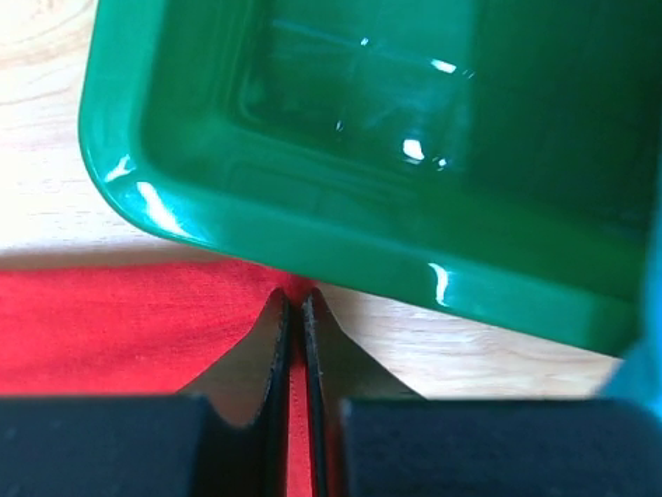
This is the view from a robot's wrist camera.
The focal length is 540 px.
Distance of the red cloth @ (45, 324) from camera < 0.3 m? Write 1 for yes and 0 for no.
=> 1
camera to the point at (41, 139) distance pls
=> Around 0.149 m.
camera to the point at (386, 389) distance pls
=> Around 0.085 m.
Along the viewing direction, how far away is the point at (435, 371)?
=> Around 0.176 m.
